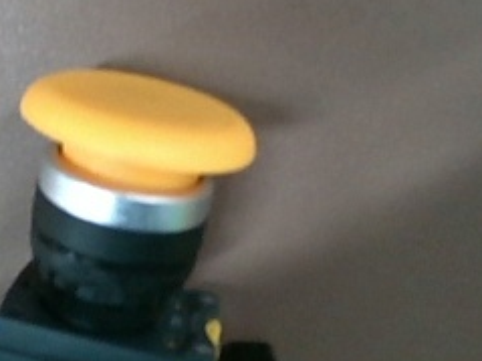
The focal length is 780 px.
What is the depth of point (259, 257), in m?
0.15
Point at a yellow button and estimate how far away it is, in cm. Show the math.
Location: (136, 132)
Opposite edges: (25, 118), (255, 147)
Size in the image = √((255 − 25)² + (147 − 118)²) = 232 px
Actual size ≈ 3.6 cm
Distance = focal length × actual size ÷ size in the image = 780 × 3.6 ÷ 232 = 12.1 cm
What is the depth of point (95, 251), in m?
0.12
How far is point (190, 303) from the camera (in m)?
0.14
